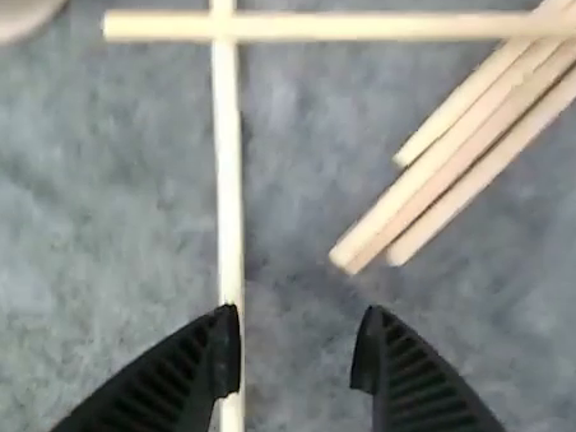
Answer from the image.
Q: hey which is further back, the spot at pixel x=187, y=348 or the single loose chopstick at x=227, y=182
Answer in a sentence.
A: Of the spot at pixel x=187, y=348 and the single loose chopstick at x=227, y=182, the one sitting further away is the single loose chopstick at x=227, y=182.
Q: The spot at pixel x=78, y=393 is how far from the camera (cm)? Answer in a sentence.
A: The distance between the lens and the spot at pixel x=78, y=393 is 15 cm.
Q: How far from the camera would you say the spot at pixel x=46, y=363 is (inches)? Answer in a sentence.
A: In this image, the depth of the spot at pixel x=46, y=363 is roughly 6 in.
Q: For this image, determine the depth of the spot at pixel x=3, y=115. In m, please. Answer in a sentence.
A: Looking through the camera, the spot at pixel x=3, y=115 is about 0.14 m away.
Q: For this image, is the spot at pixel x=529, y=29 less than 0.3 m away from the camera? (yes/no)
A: Yes.
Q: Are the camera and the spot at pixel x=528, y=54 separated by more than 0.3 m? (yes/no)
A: No.
